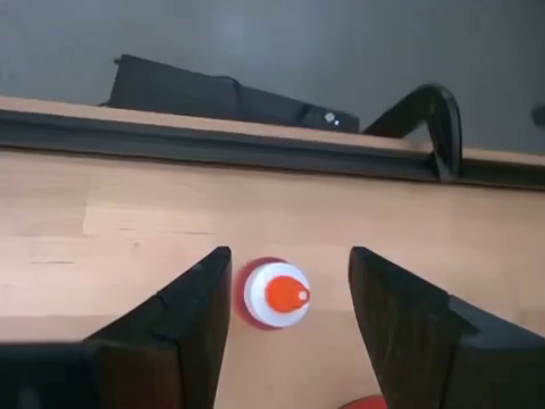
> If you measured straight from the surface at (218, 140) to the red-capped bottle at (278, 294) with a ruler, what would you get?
12.9 centimeters
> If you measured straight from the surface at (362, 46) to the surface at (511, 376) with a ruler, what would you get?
142.4 centimeters
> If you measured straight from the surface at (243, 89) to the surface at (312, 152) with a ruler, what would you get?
40.5 centimeters
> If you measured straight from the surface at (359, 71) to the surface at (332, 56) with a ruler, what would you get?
10.9 centimeters
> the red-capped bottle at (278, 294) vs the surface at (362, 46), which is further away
the surface at (362, 46)
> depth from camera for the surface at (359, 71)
128.3 centimeters
